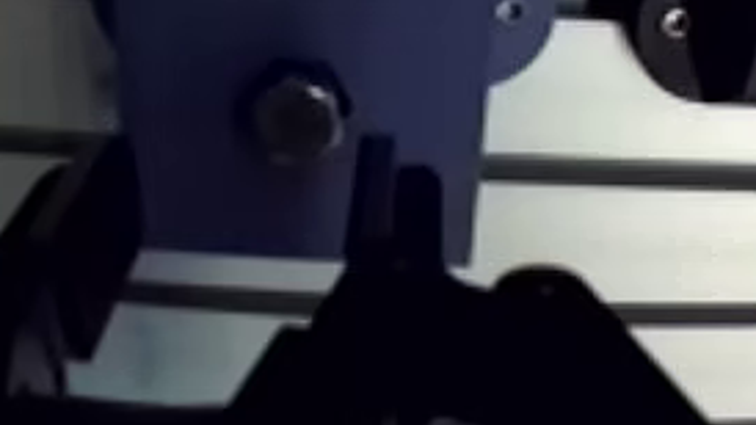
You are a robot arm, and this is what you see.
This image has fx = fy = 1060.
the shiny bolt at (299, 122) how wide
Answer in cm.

around 1.7 cm

